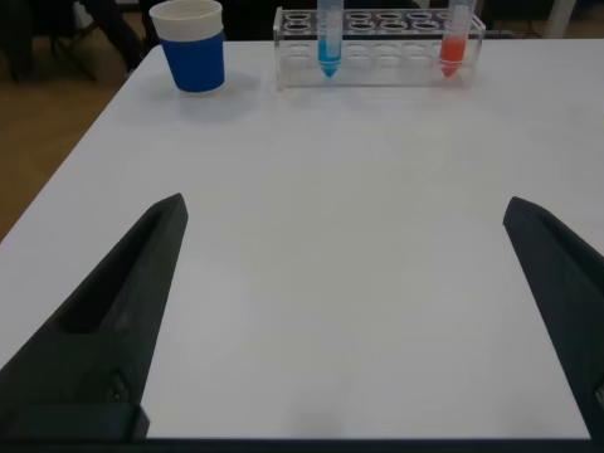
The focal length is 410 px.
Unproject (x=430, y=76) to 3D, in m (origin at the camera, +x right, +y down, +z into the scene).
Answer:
(0.158, -0.184, 0.490)

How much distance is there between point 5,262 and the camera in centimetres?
30.3

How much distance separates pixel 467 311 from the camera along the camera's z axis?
0.262 metres

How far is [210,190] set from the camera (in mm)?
357

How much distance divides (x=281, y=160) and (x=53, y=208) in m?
0.200

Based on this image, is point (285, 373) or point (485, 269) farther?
point (485, 269)

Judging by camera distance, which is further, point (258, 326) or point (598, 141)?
point (598, 141)

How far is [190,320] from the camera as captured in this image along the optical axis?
26.3cm

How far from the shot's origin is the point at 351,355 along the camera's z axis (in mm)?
242

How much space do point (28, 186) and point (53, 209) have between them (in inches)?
58.49

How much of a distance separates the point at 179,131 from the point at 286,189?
0.151 meters

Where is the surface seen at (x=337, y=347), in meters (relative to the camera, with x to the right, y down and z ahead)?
(0.022, 0.074, 0.246)

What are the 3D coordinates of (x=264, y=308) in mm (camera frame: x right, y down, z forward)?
(-24, 54, 268)

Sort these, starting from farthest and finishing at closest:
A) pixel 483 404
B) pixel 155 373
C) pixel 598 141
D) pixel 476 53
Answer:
pixel 476 53 > pixel 598 141 > pixel 155 373 > pixel 483 404

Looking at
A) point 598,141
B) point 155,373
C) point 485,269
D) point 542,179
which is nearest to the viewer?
point 155,373

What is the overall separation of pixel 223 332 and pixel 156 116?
0.293 meters

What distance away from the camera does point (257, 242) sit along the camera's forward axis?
1.021ft

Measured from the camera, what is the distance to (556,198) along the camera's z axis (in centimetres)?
34.0

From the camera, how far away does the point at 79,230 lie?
32.6 cm

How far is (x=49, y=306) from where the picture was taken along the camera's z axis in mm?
274

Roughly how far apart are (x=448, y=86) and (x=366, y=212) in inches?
10.27

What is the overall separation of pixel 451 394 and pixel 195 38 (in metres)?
0.410

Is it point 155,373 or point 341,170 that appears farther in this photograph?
point 341,170
